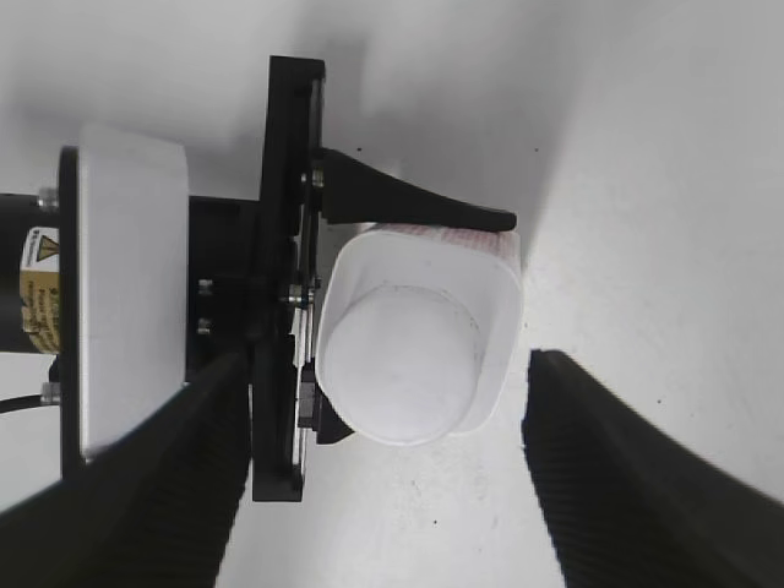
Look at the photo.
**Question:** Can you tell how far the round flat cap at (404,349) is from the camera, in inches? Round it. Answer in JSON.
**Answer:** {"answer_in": 6}

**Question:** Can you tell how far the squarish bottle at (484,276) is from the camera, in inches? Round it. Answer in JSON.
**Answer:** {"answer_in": 7}

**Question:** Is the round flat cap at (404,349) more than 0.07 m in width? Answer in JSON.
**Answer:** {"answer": false}

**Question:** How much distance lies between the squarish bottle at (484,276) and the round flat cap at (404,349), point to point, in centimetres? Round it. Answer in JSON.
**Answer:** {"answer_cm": 4}

